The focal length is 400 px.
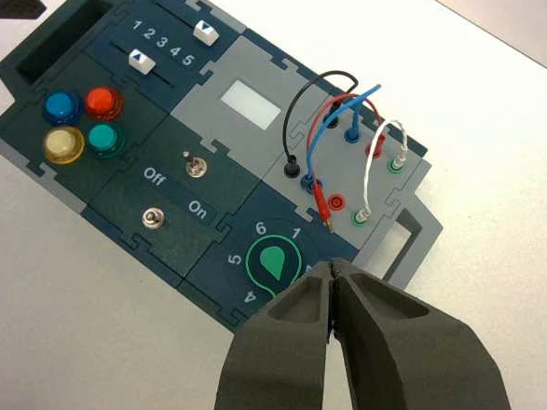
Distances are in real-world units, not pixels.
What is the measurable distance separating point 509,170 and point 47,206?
1.621 ft

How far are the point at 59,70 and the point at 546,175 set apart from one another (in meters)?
0.50

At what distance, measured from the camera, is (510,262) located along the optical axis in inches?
15.44

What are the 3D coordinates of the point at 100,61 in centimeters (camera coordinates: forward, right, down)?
(35.6, -14.9, -12.5)

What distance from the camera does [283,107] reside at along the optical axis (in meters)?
0.34

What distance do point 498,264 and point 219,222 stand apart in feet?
0.95

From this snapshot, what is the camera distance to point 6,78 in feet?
1.17

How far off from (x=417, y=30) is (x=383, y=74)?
0.07m

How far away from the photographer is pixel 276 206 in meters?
0.32

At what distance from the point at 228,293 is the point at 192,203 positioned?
3.07 inches

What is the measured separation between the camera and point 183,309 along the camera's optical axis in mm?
397

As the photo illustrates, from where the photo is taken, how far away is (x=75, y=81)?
13.87 inches

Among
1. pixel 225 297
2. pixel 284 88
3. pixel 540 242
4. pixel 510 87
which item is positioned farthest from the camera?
pixel 510 87

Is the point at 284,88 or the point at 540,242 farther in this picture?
the point at 540,242

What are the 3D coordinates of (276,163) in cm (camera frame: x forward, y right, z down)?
(33.2, 0.3, -3.5)

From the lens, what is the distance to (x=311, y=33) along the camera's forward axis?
466mm

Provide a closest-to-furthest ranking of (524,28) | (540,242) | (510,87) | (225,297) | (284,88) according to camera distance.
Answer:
(225,297) → (284,88) → (540,242) → (510,87) → (524,28)

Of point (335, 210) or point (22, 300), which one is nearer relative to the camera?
point (335, 210)

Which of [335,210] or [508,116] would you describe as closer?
[335,210]

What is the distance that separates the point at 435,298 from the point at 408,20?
0.33 m

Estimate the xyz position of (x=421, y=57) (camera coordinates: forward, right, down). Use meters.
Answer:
(0.452, 0.175, -0.175)

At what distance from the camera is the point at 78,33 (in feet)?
1.25

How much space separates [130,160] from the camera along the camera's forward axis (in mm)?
335
